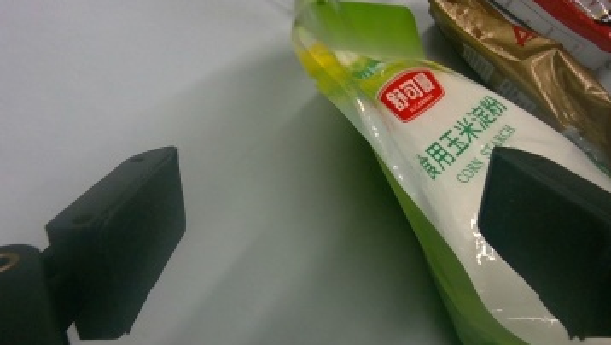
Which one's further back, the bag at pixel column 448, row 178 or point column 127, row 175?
The bag at pixel column 448, row 178.

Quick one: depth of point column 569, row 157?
153mm from the camera.

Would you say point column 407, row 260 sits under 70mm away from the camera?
no

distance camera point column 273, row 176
It's 159mm away.

